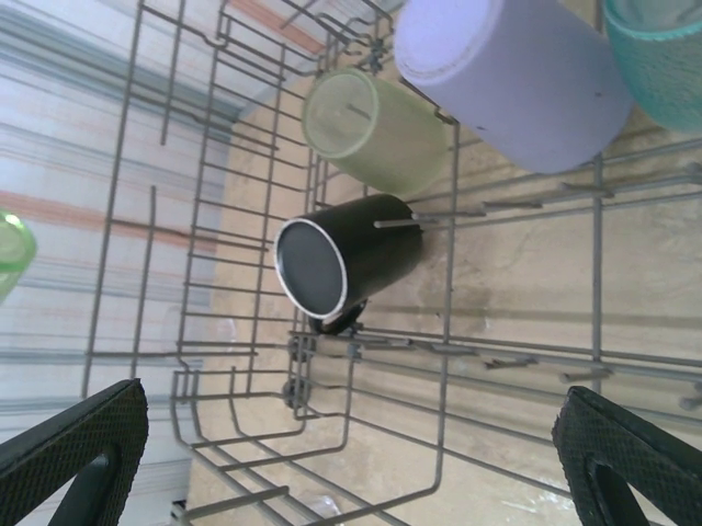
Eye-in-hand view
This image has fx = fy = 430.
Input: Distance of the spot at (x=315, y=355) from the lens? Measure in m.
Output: 0.489m
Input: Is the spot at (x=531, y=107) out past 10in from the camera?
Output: No
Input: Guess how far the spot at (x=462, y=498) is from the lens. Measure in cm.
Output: 33.7cm
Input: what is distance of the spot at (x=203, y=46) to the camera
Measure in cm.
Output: 67.4cm
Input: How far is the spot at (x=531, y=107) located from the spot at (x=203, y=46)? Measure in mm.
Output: 618mm
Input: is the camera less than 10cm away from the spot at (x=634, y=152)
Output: No
